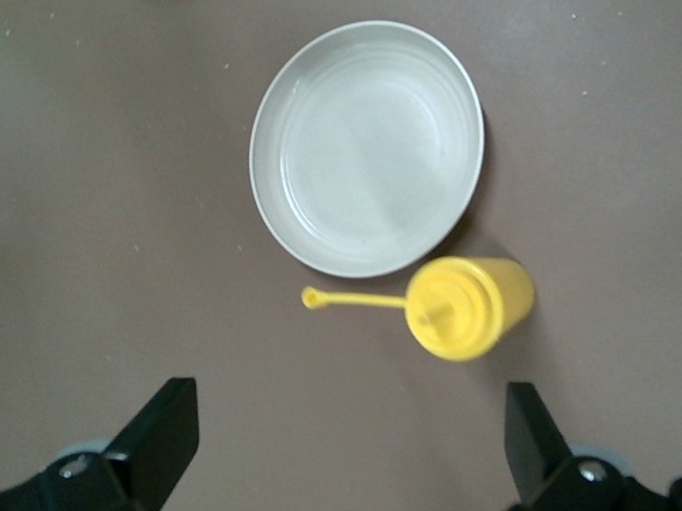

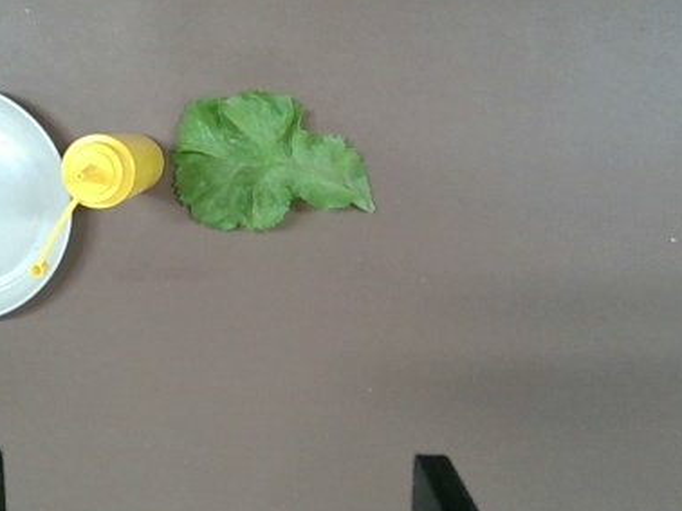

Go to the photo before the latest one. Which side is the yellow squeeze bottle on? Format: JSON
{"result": "right"}

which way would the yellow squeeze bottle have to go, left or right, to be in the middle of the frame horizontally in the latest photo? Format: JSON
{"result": "right"}

